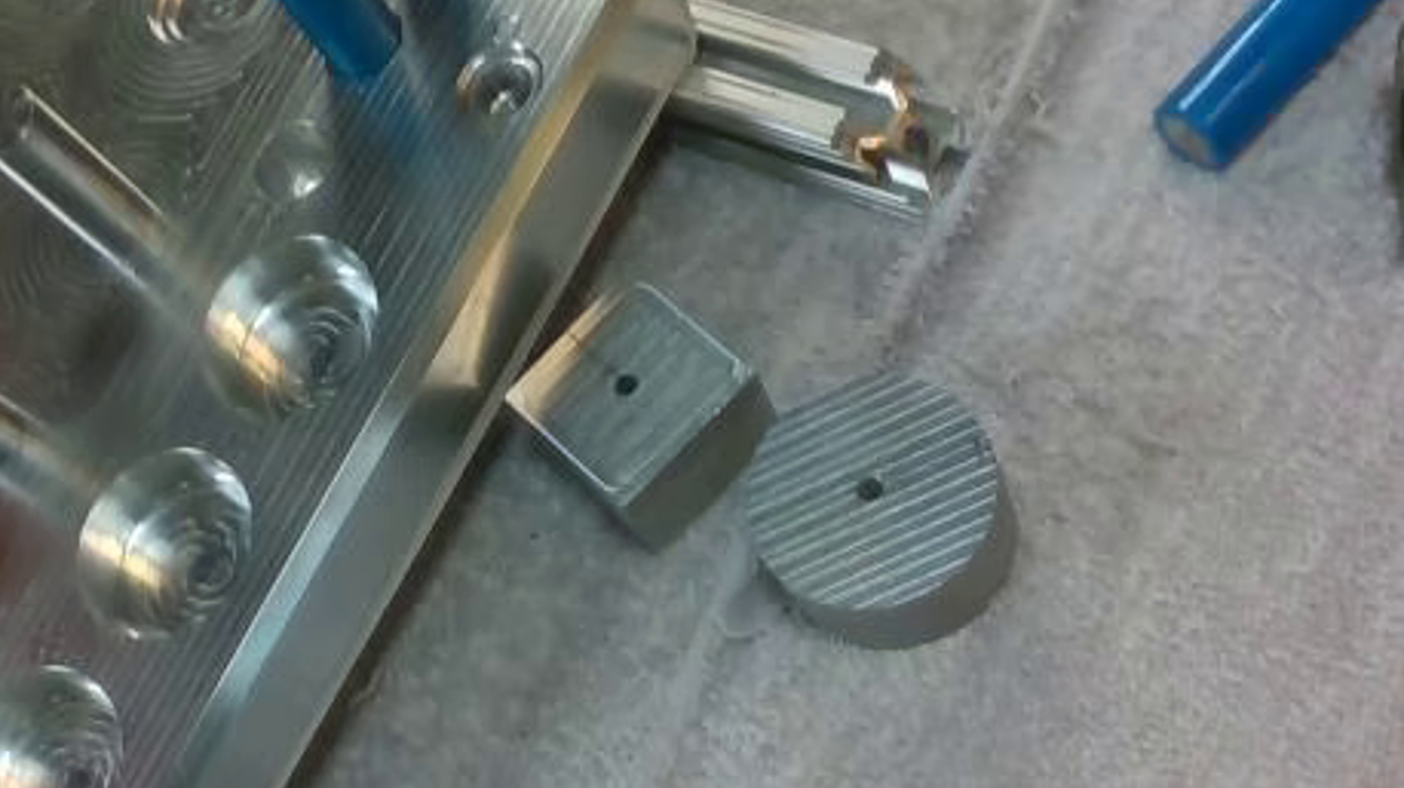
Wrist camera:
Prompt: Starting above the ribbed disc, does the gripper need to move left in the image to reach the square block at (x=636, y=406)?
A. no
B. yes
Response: B

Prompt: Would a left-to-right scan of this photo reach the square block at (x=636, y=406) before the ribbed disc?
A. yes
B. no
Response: A

